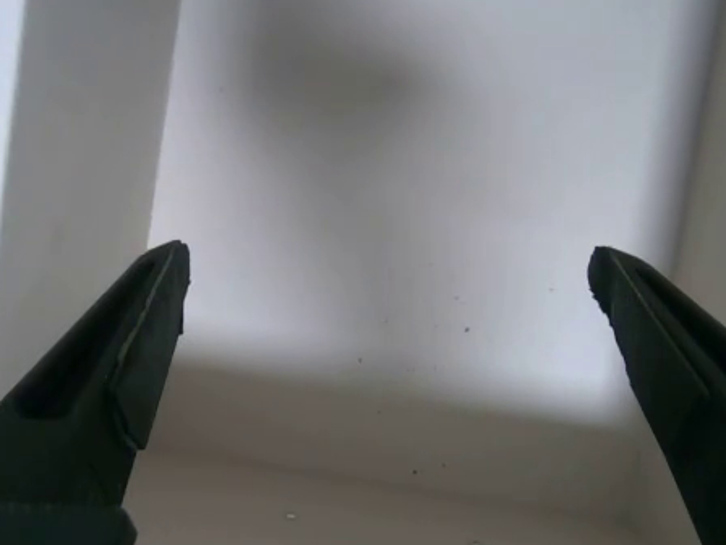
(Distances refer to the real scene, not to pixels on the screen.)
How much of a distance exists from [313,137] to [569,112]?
151mm

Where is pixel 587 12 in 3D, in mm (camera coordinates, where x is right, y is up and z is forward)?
(128, 149, 303)

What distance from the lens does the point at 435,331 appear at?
1.071 ft

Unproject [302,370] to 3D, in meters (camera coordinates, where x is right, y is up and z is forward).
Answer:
(-0.038, -0.061, 0.330)

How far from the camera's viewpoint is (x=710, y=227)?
286 millimetres

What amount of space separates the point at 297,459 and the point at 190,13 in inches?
11.03

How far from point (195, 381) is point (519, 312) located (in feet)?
0.67

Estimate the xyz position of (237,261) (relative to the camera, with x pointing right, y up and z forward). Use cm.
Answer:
(-7.7, 0.6, 32.5)

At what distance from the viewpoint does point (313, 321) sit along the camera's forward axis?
328 mm

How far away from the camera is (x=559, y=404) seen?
1.078 ft

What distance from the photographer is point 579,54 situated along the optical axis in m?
0.31

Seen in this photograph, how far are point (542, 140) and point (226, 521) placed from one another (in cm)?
27.4

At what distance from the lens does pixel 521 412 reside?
12.97 inches

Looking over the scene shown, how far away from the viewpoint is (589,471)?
0.33 meters

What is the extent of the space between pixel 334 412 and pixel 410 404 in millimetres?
48

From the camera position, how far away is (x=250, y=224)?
32.3cm

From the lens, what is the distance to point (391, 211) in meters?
0.32

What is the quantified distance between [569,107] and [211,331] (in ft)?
0.83
